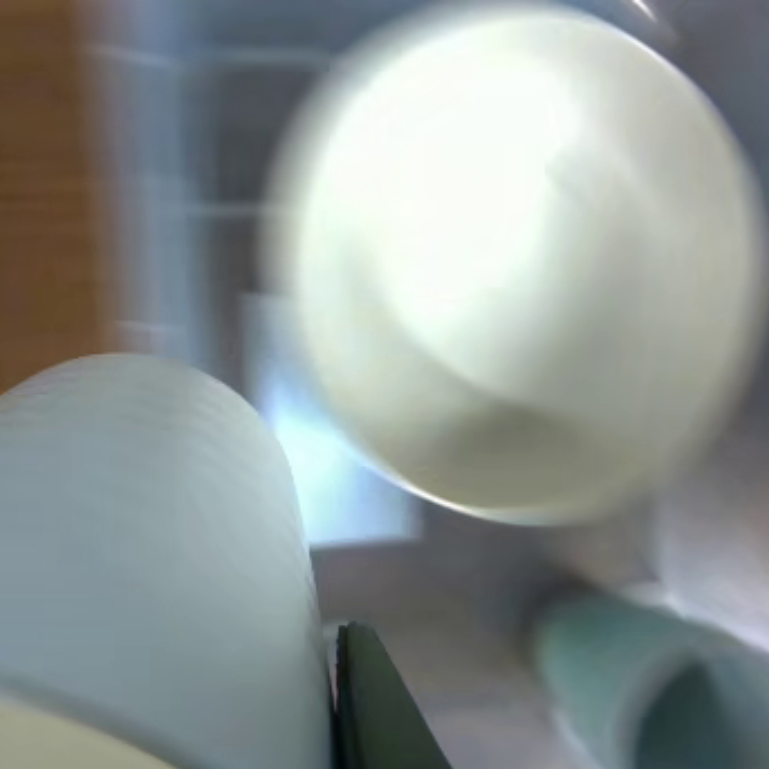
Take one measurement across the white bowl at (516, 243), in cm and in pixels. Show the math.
Real size ~ 20.5 cm
Opposite edges: (306, 366), (739, 149)
Size in pixels = sqrt((739 - 306)**2 + (366 - 149)**2) = 484 px
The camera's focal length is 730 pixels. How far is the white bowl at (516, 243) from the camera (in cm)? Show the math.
Depth = focal length * real size / size in pixels = 730 * 20.5 / 484 = 30.9 cm
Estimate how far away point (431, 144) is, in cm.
32.3
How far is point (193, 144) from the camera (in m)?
0.35
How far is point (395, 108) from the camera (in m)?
0.30
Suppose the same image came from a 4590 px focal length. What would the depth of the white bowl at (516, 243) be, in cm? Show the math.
Depth = focal length * real size / size in pixels = 4590 * 20.5 / 484 = 194.4 cm
